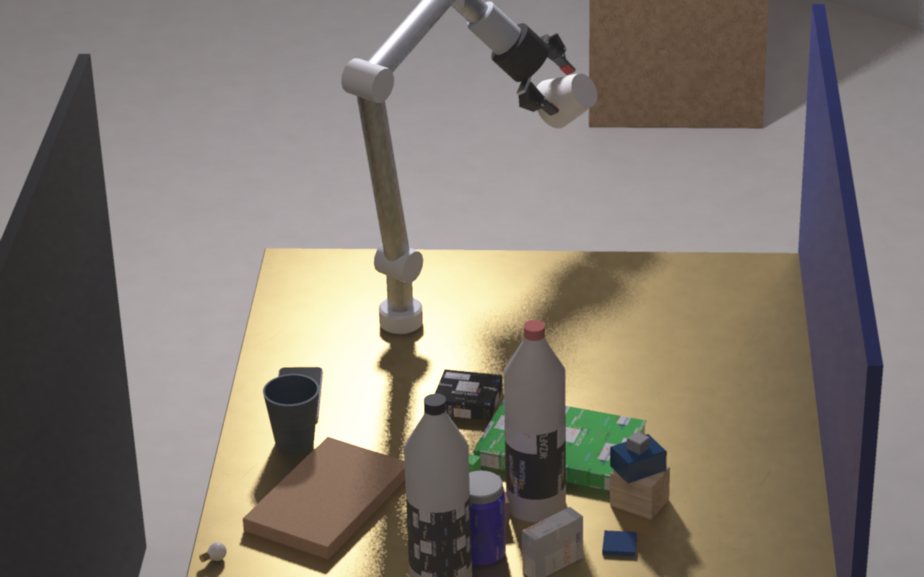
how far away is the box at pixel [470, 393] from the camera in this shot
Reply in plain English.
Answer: Seen from the camera, the box at pixel [470, 393] lies at a depth of 3.80 meters.
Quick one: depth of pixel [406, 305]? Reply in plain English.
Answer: From the lens, pixel [406, 305] is about 3.99 meters away.
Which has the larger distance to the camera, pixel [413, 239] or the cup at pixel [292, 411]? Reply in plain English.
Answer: In terms of distance to the camera, between pixel [413, 239] and the cup at pixel [292, 411] the larger belongs to pixel [413, 239].
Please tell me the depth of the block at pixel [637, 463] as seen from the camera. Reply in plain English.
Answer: The block at pixel [637, 463] is at a depth of 3.53 meters.
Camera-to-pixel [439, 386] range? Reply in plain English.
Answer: From the lens, pixel [439, 386] is about 3.82 meters away.
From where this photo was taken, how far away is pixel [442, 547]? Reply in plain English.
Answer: Pixel [442, 547] is at a depth of 3.37 meters.
